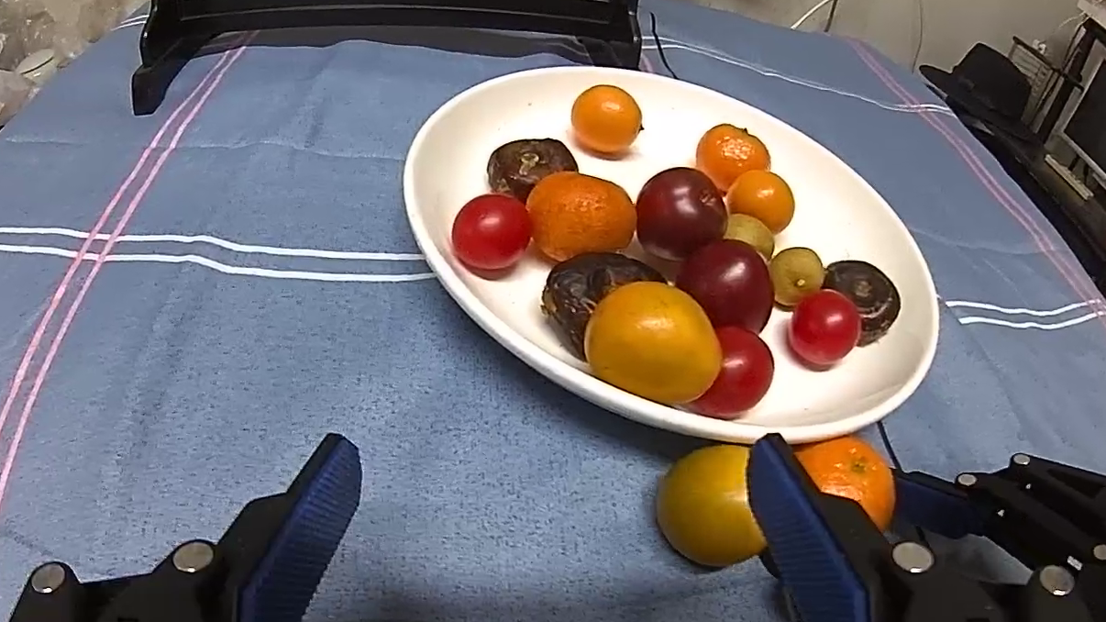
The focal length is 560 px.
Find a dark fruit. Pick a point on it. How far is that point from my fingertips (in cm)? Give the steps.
Where the fingertips would meet: pixel (550, 441), depth ≈ 13.1 cm
Dark fruit: pixel (725, 272), depth ≈ 19.8 cm
Forward = object depth − fingertip depth = 19.8 − 13.1 = 6.7 cm
Right of the fingertips ≈ 6.3 cm
Down from the fingertips ≈ -4.3 cm
Distance = √(forward² + right² + down²) = √(6.7² + 6.3² + (-4.3)²) = 10.2 cm
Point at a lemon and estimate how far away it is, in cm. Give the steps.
Pixel: (649, 338)
Opposite edges: (593, 314), (719, 369)
Span in the image = √((719 − 593)² + (369 − 314)²) = 137 px
Actual span ≈ 4.1 cm
Distance from the camera = focal length × actual span / span in the image = 560 × 4.1 / 137 = 16.8 cm
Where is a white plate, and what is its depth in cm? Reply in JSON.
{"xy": [843, 218], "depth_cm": 29.3}
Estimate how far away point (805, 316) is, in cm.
21.2
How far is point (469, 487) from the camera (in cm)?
17.0
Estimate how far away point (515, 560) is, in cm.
15.6
